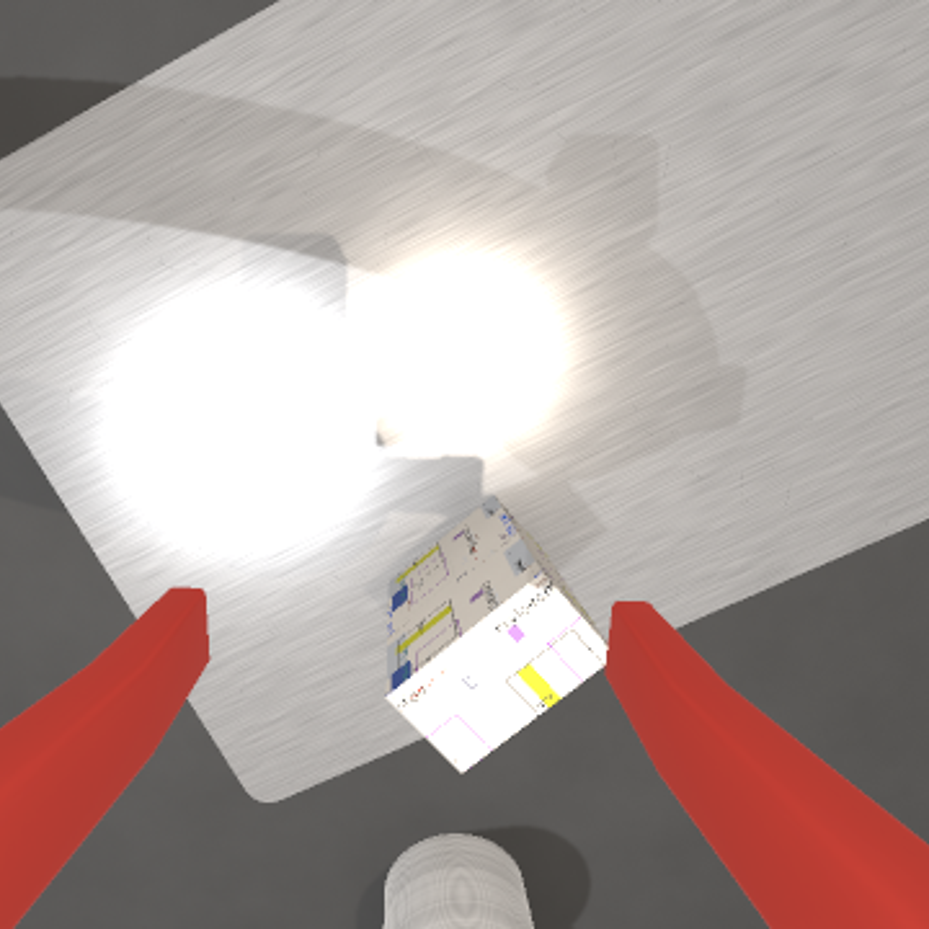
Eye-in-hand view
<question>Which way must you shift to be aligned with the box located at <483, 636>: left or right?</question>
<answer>right</answer>
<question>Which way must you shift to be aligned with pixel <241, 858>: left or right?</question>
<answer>left</answer>
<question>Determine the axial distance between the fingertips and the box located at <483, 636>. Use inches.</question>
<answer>2.2 inches</answer>
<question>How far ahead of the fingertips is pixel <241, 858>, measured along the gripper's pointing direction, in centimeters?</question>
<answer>14.3 centimeters</answer>
